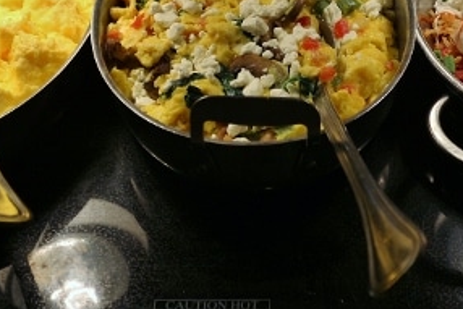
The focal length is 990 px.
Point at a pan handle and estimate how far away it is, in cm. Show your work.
Position in the image: (253, 114)
Opposite edges: (190, 114), (319, 115)
Size in the image = √((319 − 190)² + (115 − 114)²) = 129 px
True size ≈ 10.9 cm
Depth = focal length × true size ÷ size in the image = 990 × 10.9 ÷ 129 = 83.7 cm
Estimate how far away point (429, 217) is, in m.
0.965
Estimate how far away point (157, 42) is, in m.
1.006
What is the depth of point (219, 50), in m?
0.989
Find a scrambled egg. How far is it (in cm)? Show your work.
Position in the image: (251, 25)
Opposite edges: (106, 38), (390, 15)
Size in the image = √((390 − 106)² + (38 − 15)²) = 285 px
True size ≈ 29.5 cm
Depth = focal length × true size ÷ size in the image = 990 × 29.5 ÷ 285 = 102.5 cm
